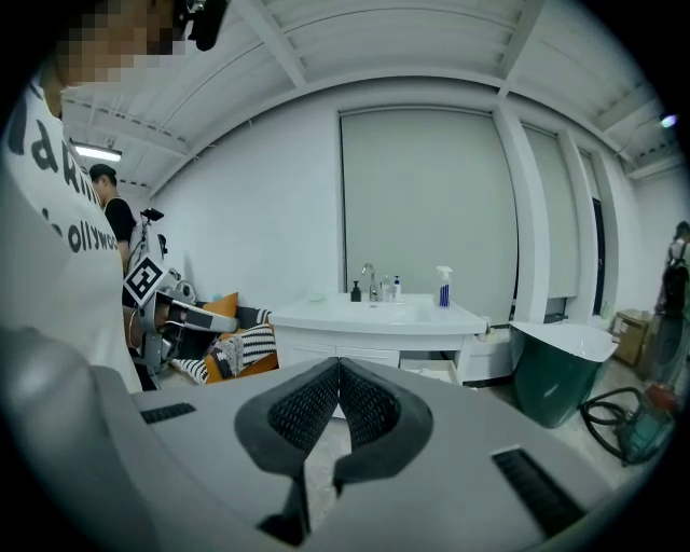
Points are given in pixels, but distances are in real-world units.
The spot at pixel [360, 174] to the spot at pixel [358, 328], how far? 124 centimetres
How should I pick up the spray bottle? Grip its body, avoiding the trigger.
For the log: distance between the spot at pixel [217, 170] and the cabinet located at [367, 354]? 245 centimetres
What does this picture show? A gripper faces a white sink counter with bottles in a white room, with people at the left and a green tub at the right.
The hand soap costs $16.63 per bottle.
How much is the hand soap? $16.63 per bottle
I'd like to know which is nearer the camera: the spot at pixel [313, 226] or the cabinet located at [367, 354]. The cabinet located at [367, 354]
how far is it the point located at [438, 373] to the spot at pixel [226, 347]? 120 centimetres
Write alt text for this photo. Fisheye view over a gripper toward a white sink unit in a bright room.
